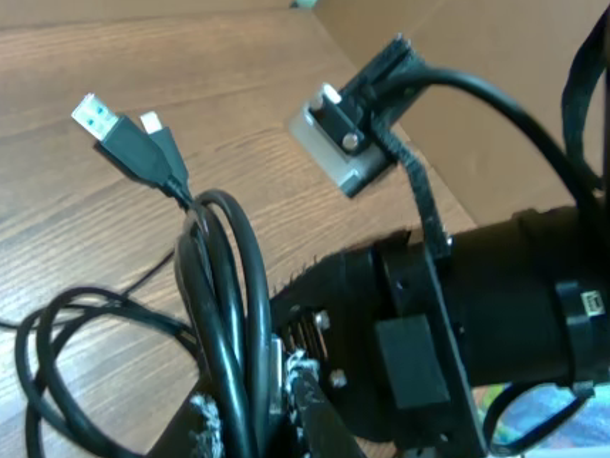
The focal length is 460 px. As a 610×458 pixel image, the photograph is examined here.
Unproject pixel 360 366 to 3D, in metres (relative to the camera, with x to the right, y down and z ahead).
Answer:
(0.018, 0.046, 0.156)

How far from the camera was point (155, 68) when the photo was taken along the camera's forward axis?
693mm

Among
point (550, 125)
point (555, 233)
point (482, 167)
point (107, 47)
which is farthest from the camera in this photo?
point (482, 167)

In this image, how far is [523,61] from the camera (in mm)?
826

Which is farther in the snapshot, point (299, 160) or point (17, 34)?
point (299, 160)

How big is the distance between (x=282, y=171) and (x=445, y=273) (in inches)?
23.34

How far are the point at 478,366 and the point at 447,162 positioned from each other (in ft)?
2.847

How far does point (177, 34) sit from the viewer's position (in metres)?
0.755

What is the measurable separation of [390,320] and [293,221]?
55.8cm

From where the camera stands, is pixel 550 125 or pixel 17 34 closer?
pixel 17 34

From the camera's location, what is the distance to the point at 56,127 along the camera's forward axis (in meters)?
0.554

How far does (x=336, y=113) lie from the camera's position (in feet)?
0.554

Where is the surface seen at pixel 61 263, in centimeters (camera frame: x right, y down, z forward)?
(-26.6, 3.8, 48.3)

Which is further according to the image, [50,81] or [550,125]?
[550,125]

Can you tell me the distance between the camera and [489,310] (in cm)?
15.4

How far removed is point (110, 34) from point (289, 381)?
0.730 meters

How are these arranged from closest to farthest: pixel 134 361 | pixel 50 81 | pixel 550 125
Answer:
pixel 134 361, pixel 50 81, pixel 550 125

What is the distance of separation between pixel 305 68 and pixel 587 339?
0.842 meters

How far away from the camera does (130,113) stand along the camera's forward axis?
0.626m

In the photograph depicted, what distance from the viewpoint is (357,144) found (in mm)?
168

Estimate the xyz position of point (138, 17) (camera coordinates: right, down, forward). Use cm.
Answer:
(-26.9, -34.2, 72.3)

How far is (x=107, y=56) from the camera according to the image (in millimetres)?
651

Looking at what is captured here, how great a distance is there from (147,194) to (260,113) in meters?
0.278
